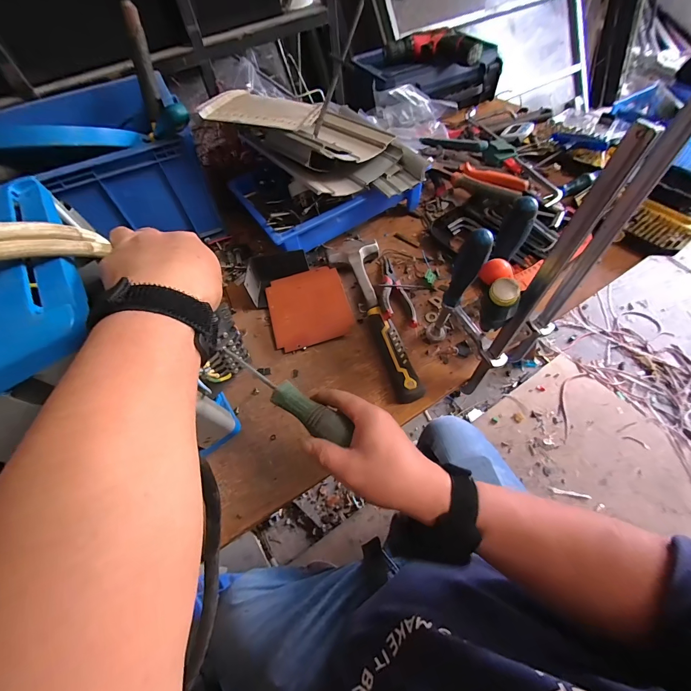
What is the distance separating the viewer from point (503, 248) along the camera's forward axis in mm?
400

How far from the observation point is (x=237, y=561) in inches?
36.27

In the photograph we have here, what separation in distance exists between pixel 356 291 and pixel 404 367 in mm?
173

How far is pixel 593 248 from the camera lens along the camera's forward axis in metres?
0.310

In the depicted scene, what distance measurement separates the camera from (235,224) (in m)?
0.669

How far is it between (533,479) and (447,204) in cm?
82.4

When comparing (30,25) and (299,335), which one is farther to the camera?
(30,25)

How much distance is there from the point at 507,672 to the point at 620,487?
3.134 feet

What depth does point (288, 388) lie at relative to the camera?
1.053ft

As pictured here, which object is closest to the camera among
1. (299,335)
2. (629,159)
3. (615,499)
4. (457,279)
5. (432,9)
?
(629,159)

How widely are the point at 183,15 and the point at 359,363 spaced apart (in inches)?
32.90

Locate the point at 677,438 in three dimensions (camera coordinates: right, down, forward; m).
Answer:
(0.972, 0.273, 0.946)

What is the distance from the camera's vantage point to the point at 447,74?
0.761 meters

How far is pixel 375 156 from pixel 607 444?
3.417 ft

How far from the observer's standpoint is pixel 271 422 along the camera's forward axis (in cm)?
43.4

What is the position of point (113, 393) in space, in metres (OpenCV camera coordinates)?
(-0.107, 0.022, 0.149)

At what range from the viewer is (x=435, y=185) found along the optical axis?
2.116ft

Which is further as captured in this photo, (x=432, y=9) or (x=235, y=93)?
(x=432, y=9)

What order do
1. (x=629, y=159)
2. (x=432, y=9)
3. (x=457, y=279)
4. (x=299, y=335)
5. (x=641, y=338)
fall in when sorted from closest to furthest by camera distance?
(x=629, y=159) → (x=457, y=279) → (x=299, y=335) → (x=641, y=338) → (x=432, y=9)

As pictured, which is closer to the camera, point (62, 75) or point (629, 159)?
point (629, 159)

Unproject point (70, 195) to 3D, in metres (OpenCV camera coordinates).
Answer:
(-0.409, -0.223, 0.481)

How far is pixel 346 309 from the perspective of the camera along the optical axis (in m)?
0.516

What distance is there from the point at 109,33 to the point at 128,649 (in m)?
1.017
